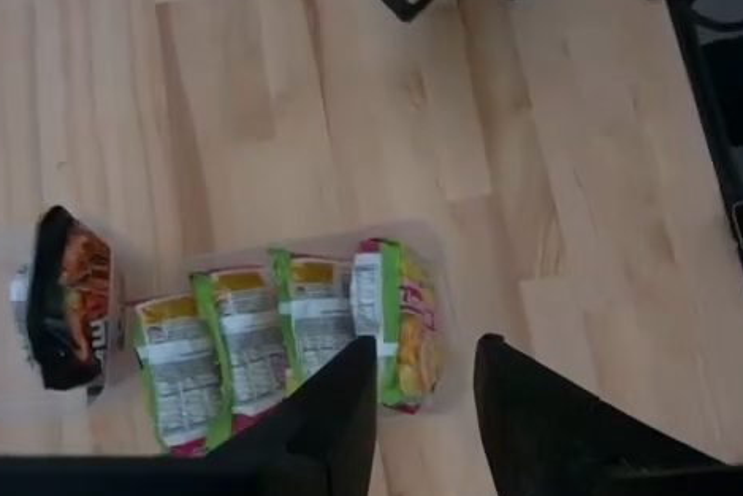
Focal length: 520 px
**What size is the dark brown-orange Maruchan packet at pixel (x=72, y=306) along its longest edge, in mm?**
106 millimeters

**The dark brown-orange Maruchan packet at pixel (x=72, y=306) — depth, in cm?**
33 centimeters

